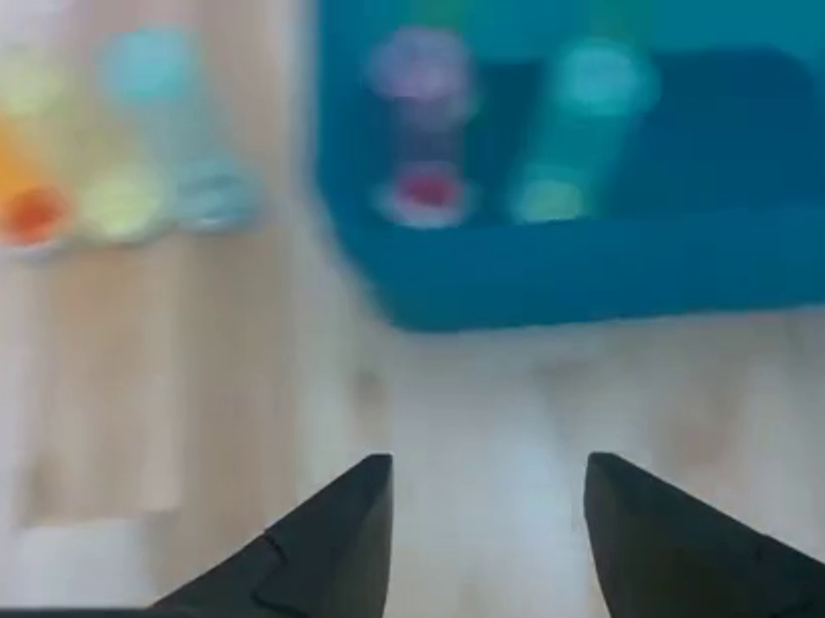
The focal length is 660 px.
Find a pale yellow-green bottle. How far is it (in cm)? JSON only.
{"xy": [75, 137], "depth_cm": 17.8}
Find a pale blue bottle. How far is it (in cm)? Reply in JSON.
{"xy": [151, 63], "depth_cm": 16.7}
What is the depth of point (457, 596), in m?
0.177
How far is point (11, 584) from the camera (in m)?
0.178
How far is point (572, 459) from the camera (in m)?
0.190
